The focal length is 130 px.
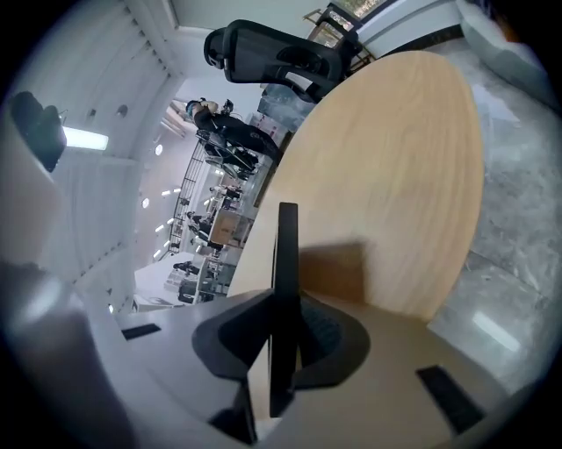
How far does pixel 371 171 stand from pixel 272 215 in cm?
24.9

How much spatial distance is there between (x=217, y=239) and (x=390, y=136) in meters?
2.508

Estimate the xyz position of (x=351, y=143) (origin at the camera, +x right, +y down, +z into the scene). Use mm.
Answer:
(87, -106, 143)

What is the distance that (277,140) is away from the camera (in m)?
2.087

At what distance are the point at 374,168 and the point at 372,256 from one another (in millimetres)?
81

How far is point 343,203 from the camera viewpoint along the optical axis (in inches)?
5.12

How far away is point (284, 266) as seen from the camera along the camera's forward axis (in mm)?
96

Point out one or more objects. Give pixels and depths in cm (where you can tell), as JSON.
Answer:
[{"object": "tabletop", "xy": [395, 158], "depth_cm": 8.6}, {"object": "black office chair", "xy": [264, 47]}]

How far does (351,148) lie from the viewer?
0.463 feet

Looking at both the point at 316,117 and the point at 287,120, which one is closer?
the point at 316,117

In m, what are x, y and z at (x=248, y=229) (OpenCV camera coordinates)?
(-0.675, 0.067, 2.460)

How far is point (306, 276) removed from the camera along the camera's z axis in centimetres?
14.7

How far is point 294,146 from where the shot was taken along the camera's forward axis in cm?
36.1

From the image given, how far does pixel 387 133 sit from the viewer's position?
9.6 cm

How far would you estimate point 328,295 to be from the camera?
0.377ft

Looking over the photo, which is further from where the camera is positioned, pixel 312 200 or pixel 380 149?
pixel 312 200

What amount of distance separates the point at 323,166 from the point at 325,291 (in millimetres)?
172

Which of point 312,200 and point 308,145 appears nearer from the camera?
point 312,200
